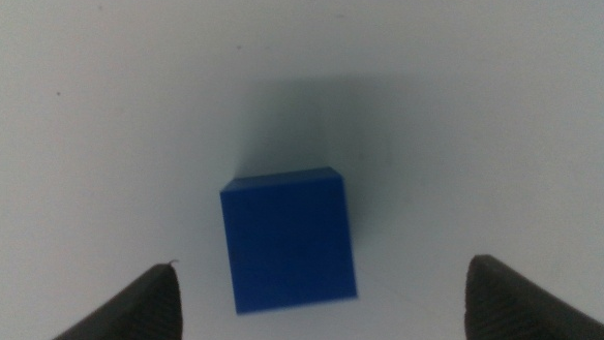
Find the distance between the blue cube at [289, 240] and the camera. Report lengths in millimeters. Answer in JSON.
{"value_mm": 181}

Are the camera and pixel [179, 215] separated by more than 320 mm? Answer in JSON.
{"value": false}

Less than 460 mm between the lens and pixel [206, 32]? Answer in JSON.
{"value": true}

closest to cam between pixel [319, 165] and pixel [327, 280]? Answer in JSON.
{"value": "pixel [327, 280]"}

